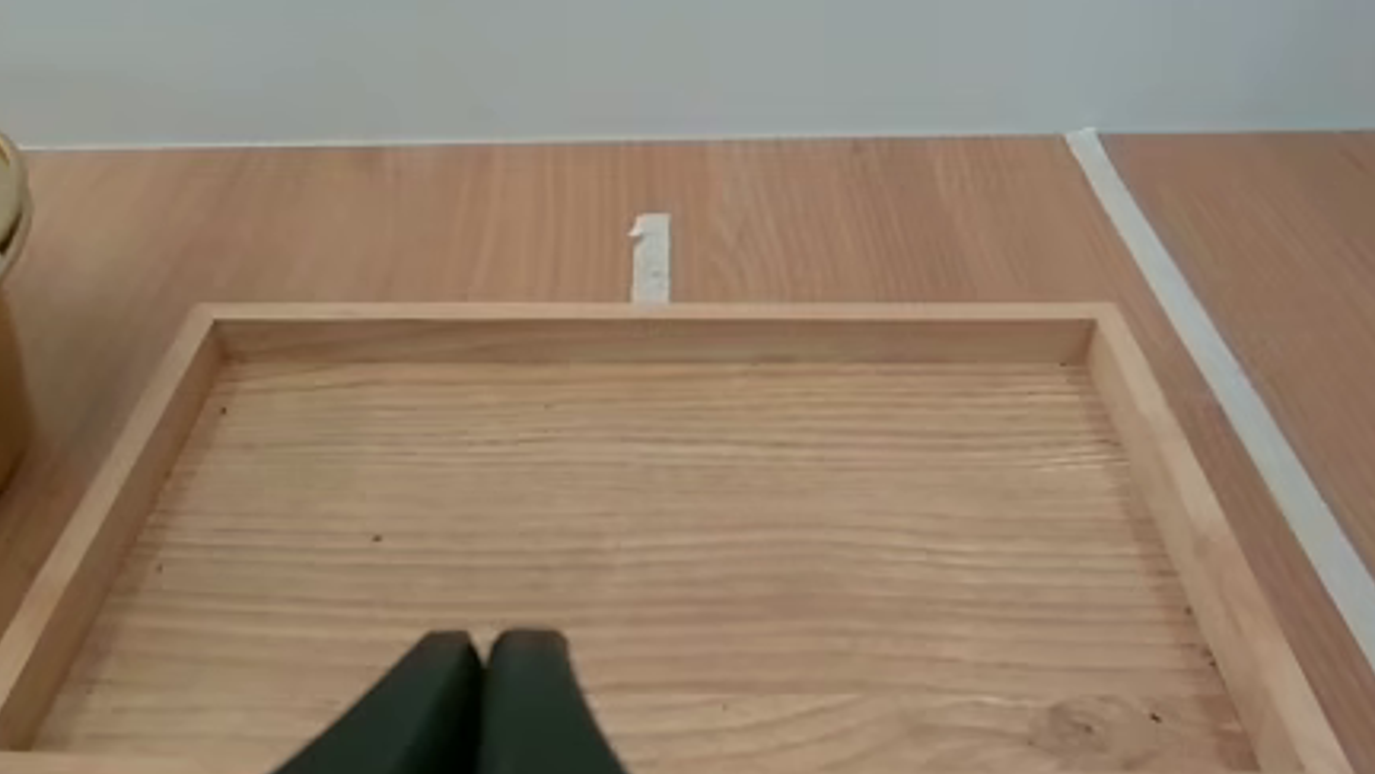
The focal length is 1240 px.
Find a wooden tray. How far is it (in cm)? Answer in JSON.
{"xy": [899, 590], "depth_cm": 27.7}
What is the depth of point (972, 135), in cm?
47.7
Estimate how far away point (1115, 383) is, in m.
0.320
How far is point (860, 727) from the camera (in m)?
0.248
